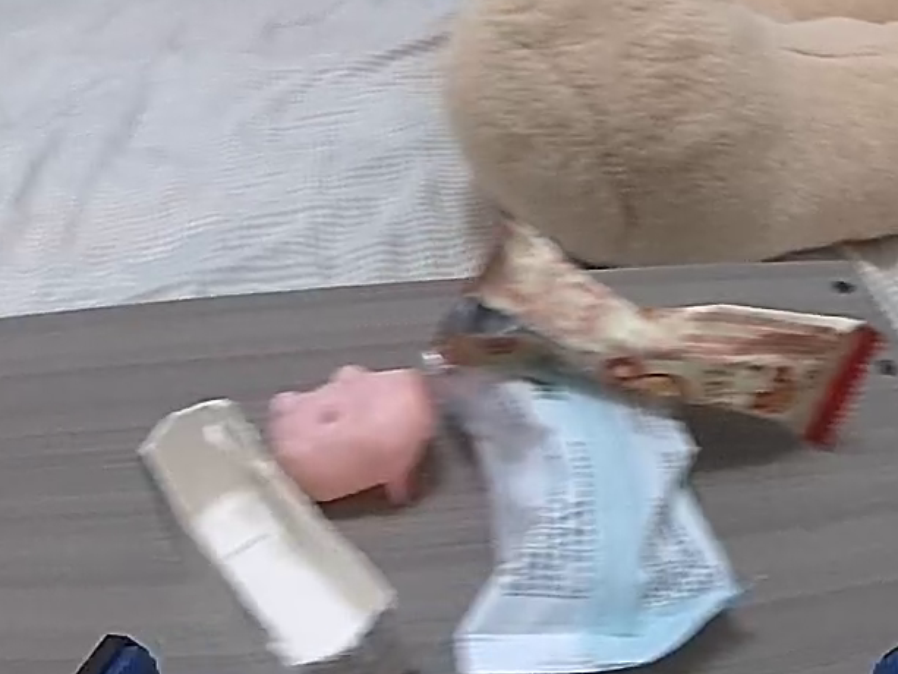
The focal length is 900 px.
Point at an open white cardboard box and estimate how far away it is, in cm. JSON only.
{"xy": [283, 545], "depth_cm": 19.9}
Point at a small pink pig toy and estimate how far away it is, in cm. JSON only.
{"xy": [356, 428], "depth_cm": 23.9}
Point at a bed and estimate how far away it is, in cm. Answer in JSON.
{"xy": [49, 76], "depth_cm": 69.3}
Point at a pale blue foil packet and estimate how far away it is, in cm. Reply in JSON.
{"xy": [591, 545], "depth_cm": 20.6}
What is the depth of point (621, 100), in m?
0.382
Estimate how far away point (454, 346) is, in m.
0.241
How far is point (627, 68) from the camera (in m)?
0.377
